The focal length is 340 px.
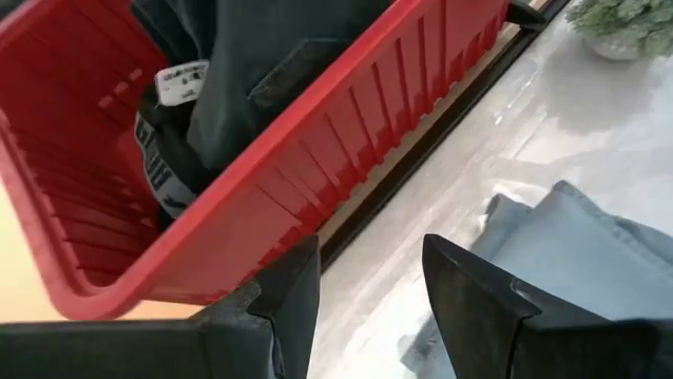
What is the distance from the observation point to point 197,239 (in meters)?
0.26

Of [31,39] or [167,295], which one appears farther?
[31,39]

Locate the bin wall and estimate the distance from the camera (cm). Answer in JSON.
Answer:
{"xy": [305, 179], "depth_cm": 33.6}

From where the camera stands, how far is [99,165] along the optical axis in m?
0.46

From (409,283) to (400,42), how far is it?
0.26 m

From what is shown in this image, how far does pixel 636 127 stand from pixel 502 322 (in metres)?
0.48

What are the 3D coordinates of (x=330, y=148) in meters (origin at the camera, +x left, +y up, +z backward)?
(0.006, 0.040, -0.331)

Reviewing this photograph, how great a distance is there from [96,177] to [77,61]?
189 millimetres

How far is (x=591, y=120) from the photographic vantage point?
41.8 centimetres

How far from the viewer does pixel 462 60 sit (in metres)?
0.43

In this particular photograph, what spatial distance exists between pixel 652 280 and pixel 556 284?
0.07 metres

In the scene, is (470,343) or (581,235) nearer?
(470,343)

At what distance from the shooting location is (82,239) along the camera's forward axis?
0.29 meters

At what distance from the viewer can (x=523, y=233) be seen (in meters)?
0.32

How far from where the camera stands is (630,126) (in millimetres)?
403

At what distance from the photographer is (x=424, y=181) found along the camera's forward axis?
0.45 m

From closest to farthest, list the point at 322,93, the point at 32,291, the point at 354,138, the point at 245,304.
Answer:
the point at 245,304 → the point at 322,93 → the point at 354,138 → the point at 32,291

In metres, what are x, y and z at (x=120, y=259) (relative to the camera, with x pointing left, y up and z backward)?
(0.199, -0.064, -0.314)
